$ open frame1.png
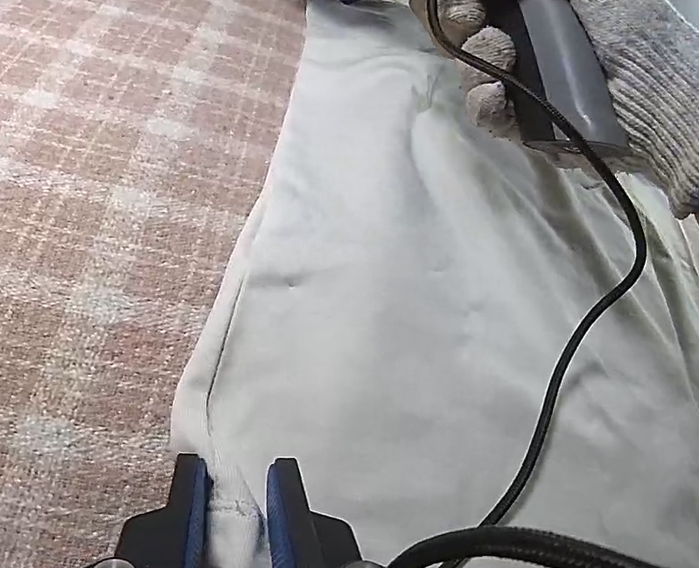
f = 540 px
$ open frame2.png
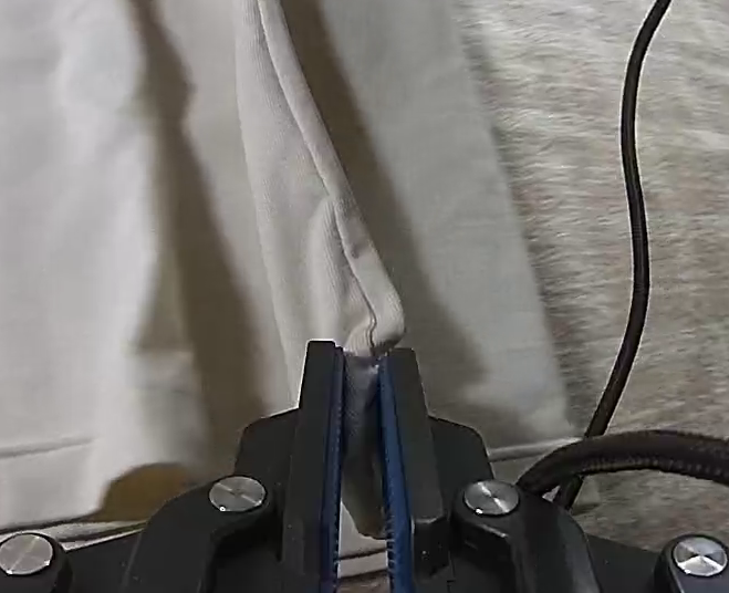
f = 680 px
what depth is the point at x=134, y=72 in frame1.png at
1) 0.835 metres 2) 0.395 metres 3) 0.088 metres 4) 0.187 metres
4) 0.187 metres
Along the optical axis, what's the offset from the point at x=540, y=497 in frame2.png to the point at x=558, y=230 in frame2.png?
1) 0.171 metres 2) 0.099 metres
2) 0.099 metres
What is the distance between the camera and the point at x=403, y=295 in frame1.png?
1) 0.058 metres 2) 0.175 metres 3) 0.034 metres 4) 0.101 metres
2) 0.175 metres
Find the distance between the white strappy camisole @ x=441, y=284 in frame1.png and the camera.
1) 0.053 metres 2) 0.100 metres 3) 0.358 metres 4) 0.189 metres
4) 0.189 metres
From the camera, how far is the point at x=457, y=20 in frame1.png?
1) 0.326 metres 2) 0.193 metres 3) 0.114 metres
2) 0.193 metres
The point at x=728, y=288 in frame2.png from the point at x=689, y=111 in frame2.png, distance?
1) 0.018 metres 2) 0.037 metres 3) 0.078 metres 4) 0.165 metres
3) 0.078 metres
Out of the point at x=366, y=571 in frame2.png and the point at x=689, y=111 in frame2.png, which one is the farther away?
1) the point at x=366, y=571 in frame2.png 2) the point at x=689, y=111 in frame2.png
2) the point at x=689, y=111 in frame2.png
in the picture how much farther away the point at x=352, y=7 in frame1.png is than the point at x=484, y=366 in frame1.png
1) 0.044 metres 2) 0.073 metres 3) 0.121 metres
3) 0.121 metres
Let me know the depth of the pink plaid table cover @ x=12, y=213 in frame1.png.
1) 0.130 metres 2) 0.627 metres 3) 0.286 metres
1) 0.130 metres
